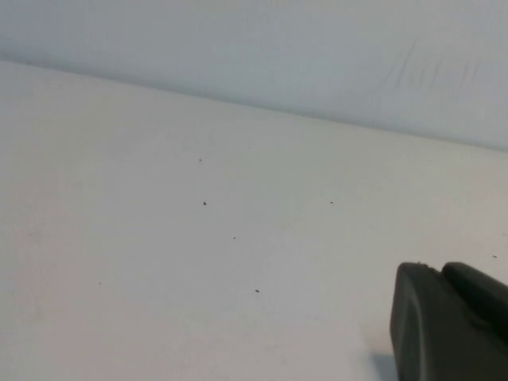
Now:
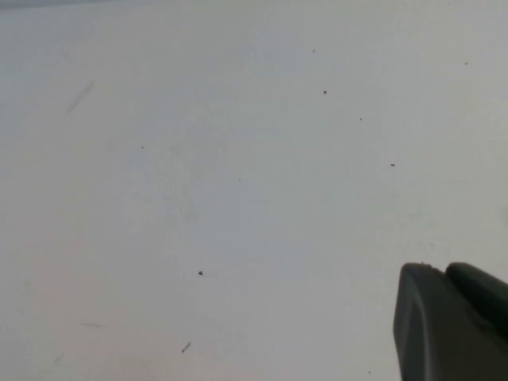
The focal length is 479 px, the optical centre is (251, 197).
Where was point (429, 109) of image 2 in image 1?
[293, 258]
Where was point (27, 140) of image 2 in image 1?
out of view
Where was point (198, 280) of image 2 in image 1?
out of view
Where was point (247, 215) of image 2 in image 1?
[99, 347]
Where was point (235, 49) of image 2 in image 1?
[122, 162]
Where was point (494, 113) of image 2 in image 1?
[347, 272]
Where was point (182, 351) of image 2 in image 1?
out of view
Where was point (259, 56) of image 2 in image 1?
[144, 175]
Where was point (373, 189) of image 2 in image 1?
[233, 333]
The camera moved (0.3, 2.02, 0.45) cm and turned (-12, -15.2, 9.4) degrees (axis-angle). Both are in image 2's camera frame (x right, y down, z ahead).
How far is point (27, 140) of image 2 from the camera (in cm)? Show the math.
In image 1: out of view, so can't triangulate
Depth by eye ≈ 37.4 cm
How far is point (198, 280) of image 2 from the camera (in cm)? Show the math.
In image 1: out of view, so can't triangulate
Depth by eye ≈ 26.5 cm
